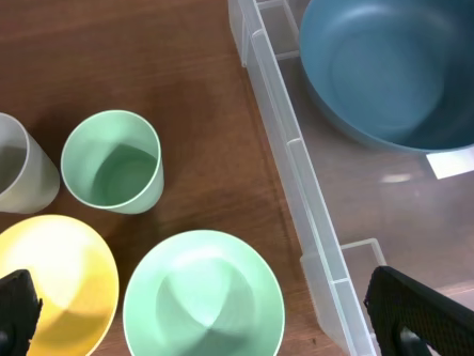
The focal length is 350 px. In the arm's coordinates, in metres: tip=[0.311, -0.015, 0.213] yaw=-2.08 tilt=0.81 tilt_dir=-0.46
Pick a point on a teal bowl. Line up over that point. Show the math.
Teal bowl: at (203, 298)
Spot straight below the gripper: (217, 291)
Error right in the image ≈ -0.011 m
Error up in the image ≈ -0.006 m
Image right, in the arm's axes = (cos(yaw), sin(yaw)) = (cos(-2.08), sin(-2.08)) = (-0.487, -0.873)
Image up, in the arm's axes = (-sin(yaw), cos(yaw)) = (0.873, -0.487)
Move = error right × image right + error up × image up = -0.011 × (-0.487, -0.873) + (-0.006) × (0.873, -0.487) = (0.000, 0.013) m
Target = tip + move = (0.311, -0.015) + (0.000, 0.013) = (0.311, -0.002) m
Distance to move = √(0.000² + 0.013²) = 0.013 m
Lined up to begin with (within 0.02 m)? 0.013 < 0.02, so yes
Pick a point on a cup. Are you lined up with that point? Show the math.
Cup: at (111, 167)
Spot straight below the gripper: (217, 291)
Error right in the image ≈ -0.100 m
Error up in the image ≈ 0.112 m
Image right, in the arm's axes = (cos(yaw), sin(yaw)) = (cos(-2.08), sin(-2.08)) = (-0.487, -0.873)
Image up, in the arm's axes = (-sin(yaw), cos(yaw)) = (0.873, -0.487)
Move = error right × image right + error up × image up = -0.100 × (-0.487, -0.873) + 0.112 × (0.873, -0.487) = (0.146, 0.033) m
Target = tip + move = (0.311, -0.015) + (0.146, 0.033) = (0.457, 0.018) m
Distance to move = √(0.146² + 0.033²) = 0.150 m
Lined up (within 0.02 m)? 0.150 ≥ 0.02, so no
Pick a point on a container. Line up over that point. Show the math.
Container: at (405, 200)
Spot straight below the gripper: (217, 291)
Error right in the image ≈ 0.177 m
Error up in the image ≈ 0.081 m
Image right, in the arm's axes = (cos(yaw), sin(yaw)) = (cos(-2.08), sin(-2.08)) = (-0.487, -0.873)
Image up, in the arm's axes = (-sin(yaw), cos(yaw)) = (0.873, -0.487)
Move = error right × image right + error up × image up = 0.177 × (-0.487, -0.873) + 0.081 × (0.873, -0.487) = (-0.015, -0.194) m
Target = tip + move = (0.311, -0.015) + (-0.015, -0.194) = (0.296, -0.209) m
Distance to move = √((-0.015)² + (-0.194)²) = 0.195 m
Lined up to begin with (within 0.02 m)? 0.195 ≥ 0.02, so no
